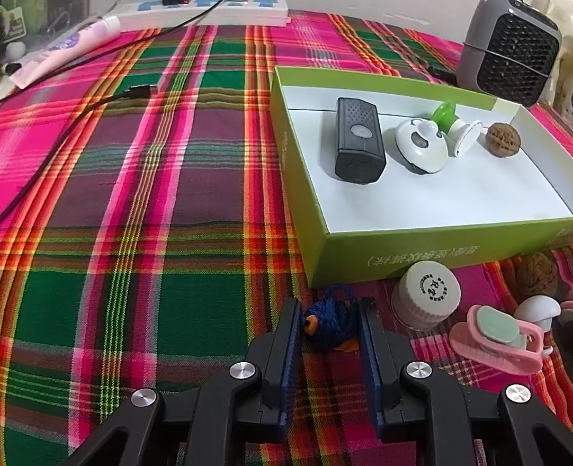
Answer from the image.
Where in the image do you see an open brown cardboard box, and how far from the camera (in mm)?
I can't see the open brown cardboard box here.
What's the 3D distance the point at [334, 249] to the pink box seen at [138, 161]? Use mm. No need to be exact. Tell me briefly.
I can't tell, because I don't see any pink box.
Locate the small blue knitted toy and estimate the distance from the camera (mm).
[328, 328], 114 millimetres
